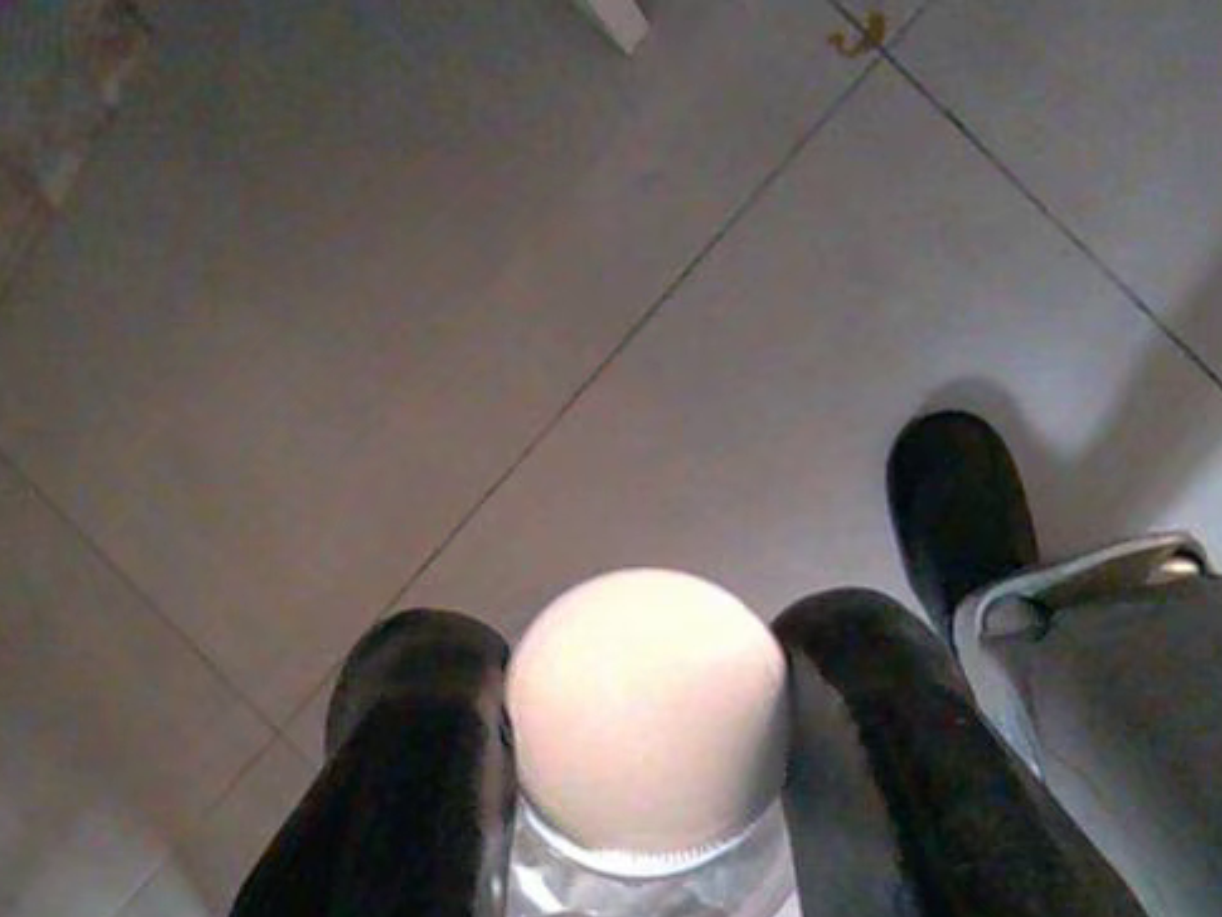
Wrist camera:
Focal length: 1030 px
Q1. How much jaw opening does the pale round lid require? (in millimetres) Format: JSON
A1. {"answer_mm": 25}

